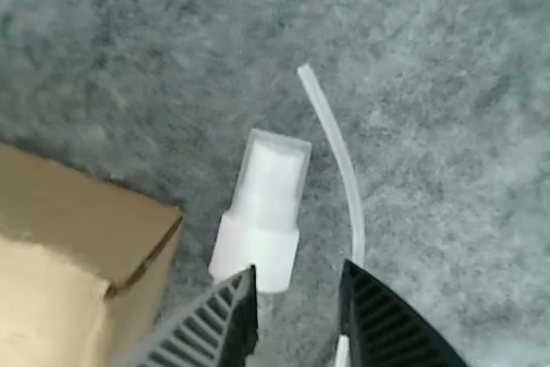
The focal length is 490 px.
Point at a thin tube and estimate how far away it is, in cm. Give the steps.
Position in the image: (308, 81)
Endpoints: (310, 66), (364, 255)
Size in the image = sqrt((364 - 310)^2 + (255 - 66)^2) = 197 px
Real size: about 5.9 cm
Depth = focal length * real size / size in the image = 490 * 5.9 / 197 = 14.7 cm
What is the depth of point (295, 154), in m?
0.132
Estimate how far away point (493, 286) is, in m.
0.155
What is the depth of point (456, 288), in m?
0.155
